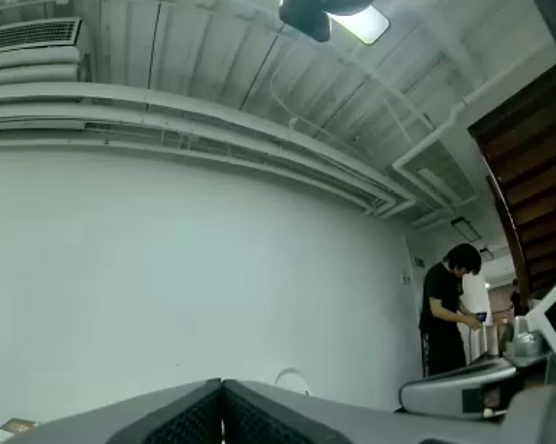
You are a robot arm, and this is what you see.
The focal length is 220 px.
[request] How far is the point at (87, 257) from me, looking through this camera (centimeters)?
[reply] Its depth is about 98.4 centimeters.
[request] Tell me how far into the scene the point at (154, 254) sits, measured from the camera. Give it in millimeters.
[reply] 1226 millimeters or so.
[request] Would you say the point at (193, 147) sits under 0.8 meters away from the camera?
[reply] no
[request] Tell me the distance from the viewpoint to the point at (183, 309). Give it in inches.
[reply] The camera is 45.6 inches from the point at (183, 309).
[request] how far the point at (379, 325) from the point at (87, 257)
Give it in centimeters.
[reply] ~255.8 centimeters
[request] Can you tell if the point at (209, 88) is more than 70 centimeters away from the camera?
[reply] yes
